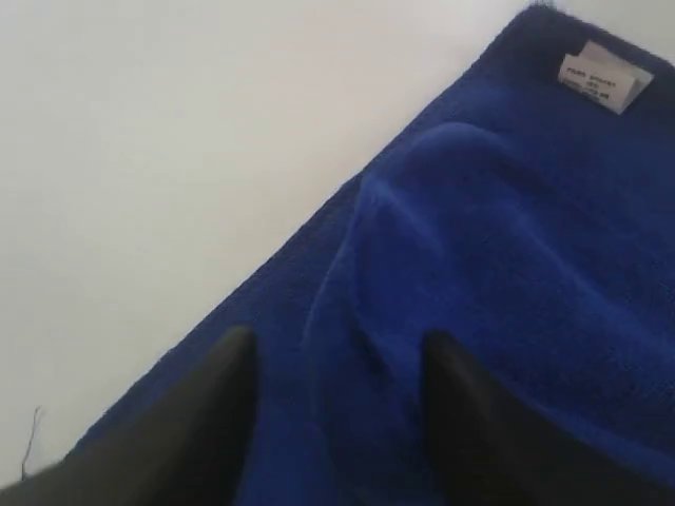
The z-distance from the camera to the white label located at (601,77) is 19 cm.
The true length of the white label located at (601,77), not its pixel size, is 3 cm.
